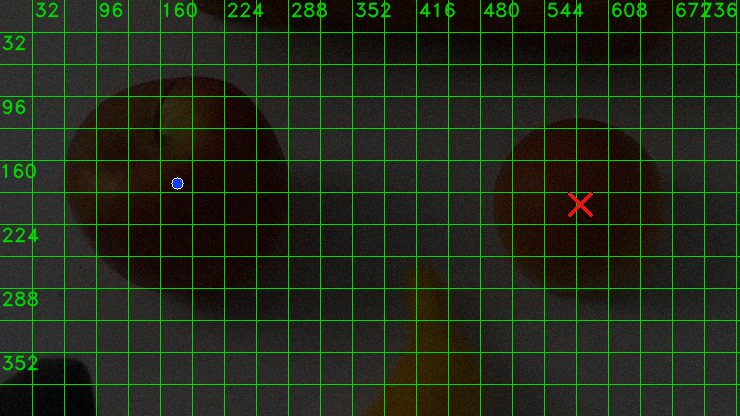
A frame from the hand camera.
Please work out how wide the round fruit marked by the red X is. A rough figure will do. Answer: The estimated width of the round fruit marked by the red X is 6 cm.
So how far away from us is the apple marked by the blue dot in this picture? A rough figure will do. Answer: The apple marked by the blue dot is at a depth of 39 cm.
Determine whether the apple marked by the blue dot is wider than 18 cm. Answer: no
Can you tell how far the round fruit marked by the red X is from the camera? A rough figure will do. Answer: As far as I can tell, the round fruit marked by the red X is 40 cm from the camera.
